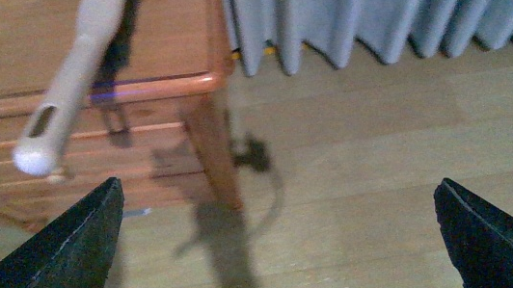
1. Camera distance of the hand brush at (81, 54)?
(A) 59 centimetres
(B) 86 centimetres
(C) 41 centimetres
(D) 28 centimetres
D
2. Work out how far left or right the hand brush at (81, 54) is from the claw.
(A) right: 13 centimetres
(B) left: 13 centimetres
B
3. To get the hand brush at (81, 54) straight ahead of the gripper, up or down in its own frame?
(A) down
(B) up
A
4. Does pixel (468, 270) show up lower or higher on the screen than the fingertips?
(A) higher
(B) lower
B
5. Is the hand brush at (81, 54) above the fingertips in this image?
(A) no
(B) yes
B
